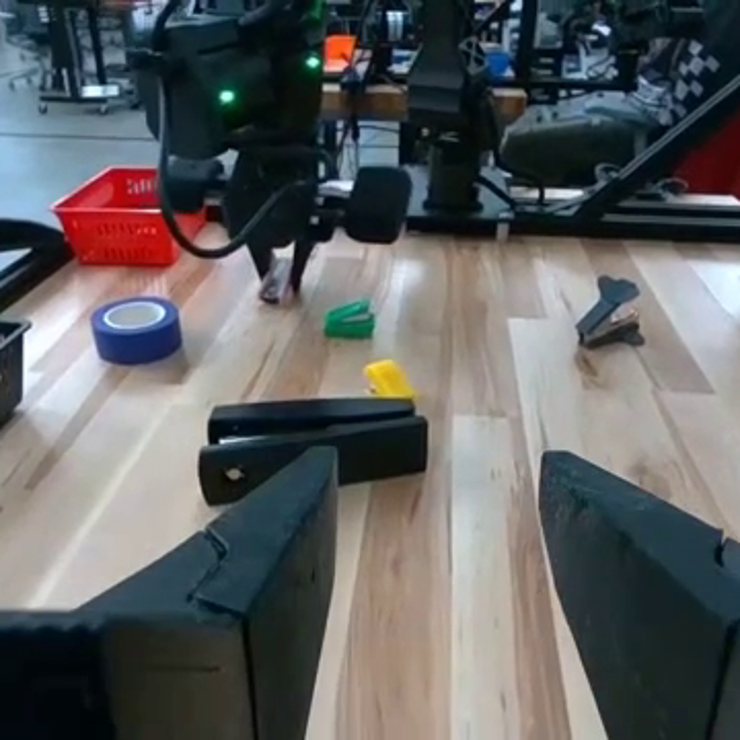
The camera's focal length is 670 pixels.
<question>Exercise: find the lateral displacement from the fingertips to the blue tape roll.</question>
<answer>18.6 cm left</answer>
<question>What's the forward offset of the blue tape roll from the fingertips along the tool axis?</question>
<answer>Approximately 36.4 cm</answer>
